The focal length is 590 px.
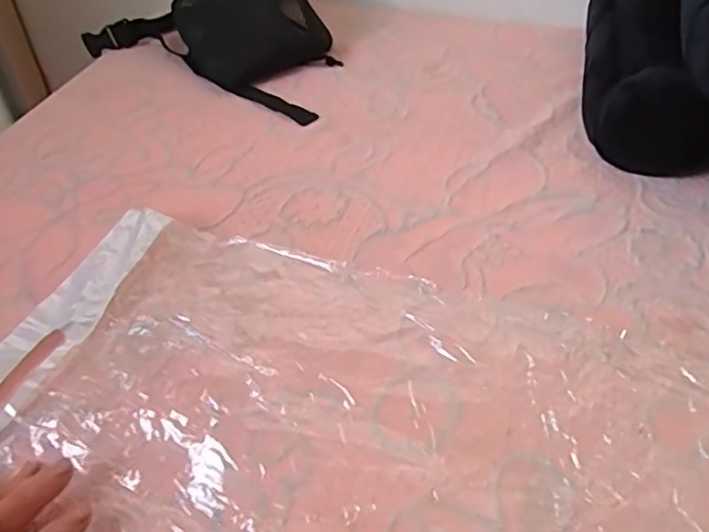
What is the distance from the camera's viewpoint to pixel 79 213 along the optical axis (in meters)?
0.51

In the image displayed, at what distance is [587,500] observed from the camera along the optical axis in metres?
0.33

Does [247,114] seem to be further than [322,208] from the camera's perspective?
Yes

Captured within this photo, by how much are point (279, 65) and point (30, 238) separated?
33.6 cm

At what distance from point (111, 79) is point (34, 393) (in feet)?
1.31

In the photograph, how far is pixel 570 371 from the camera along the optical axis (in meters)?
0.36

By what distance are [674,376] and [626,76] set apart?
0.966 ft

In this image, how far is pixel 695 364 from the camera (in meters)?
0.36

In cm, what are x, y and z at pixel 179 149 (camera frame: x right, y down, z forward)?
(-16.9, -11.3, 57.0)

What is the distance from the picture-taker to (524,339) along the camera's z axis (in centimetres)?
37.8

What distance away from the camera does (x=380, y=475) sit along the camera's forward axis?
1.149ft

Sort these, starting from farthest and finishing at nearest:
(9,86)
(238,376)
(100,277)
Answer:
(9,86), (100,277), (238,376)

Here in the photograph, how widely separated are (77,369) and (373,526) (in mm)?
217

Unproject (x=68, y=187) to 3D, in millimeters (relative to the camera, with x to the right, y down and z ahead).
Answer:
(-258, -71, 535)

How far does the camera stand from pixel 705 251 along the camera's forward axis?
0.49 metres

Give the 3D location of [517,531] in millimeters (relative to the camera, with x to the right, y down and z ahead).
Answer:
(89, 144, 327)

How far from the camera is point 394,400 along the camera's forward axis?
0.37 metres

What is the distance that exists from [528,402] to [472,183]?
25.0cm

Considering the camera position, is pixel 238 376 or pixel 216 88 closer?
pixel 238 376

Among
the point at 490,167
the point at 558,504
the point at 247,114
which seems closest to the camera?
the point at 558,504

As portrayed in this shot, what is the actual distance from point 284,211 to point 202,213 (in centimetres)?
7.0

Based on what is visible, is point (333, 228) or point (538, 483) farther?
point (333, 228)

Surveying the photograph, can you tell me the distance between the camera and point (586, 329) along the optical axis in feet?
1.24
